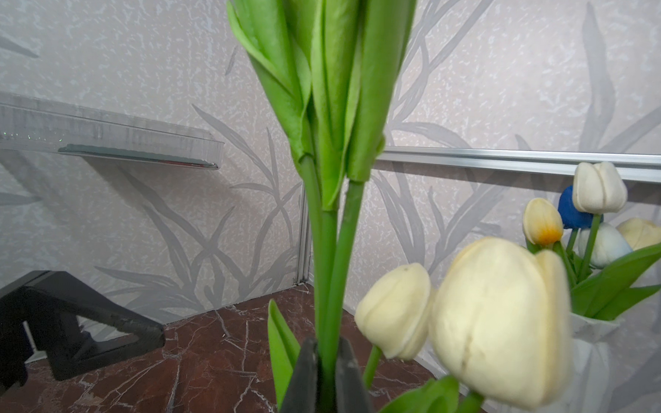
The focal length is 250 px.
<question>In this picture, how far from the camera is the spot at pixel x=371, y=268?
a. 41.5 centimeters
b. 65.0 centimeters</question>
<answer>b</answer>
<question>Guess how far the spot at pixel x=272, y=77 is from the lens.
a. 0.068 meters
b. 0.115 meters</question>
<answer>a</answer>
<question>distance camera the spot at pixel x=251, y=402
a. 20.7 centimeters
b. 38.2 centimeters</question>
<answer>b</answer>
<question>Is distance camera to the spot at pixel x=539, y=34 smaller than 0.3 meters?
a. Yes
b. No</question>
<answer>b</answer>
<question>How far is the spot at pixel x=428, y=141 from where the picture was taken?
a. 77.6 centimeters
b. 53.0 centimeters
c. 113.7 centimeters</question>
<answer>b</answer>
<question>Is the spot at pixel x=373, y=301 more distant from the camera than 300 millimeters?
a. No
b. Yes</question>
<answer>a</answer>
